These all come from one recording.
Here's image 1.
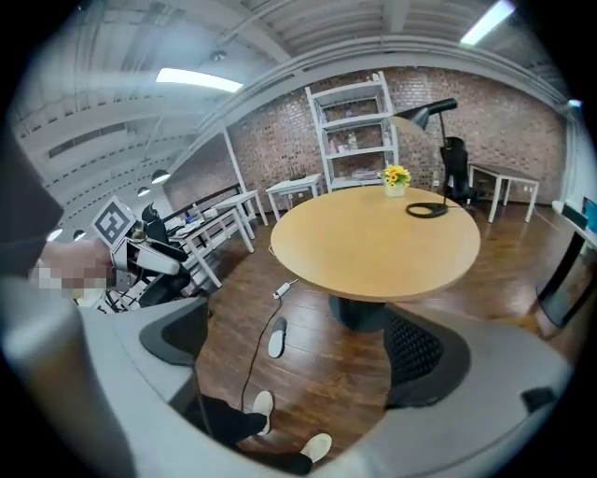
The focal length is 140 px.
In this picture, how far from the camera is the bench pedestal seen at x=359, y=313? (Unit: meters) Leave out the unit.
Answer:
1.07
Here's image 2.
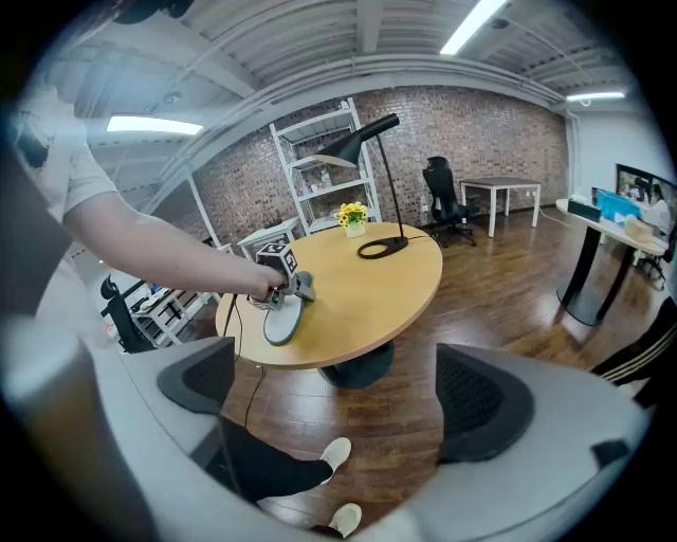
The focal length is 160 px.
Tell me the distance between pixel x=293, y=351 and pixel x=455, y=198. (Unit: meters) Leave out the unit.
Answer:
2.63
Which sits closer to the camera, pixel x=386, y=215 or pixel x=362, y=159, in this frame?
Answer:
pixel x=362, y=159
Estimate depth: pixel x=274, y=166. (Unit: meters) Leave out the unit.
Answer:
2.63
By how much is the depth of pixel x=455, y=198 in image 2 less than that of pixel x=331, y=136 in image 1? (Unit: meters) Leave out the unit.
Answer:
0.61
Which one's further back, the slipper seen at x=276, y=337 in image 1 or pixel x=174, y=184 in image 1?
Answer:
pixel x=174, y=184 in image 1
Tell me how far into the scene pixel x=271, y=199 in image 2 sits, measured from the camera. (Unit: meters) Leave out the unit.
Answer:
2.95
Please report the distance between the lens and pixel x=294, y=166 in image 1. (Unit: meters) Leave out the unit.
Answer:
3.12
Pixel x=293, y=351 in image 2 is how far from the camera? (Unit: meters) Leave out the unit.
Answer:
0.37
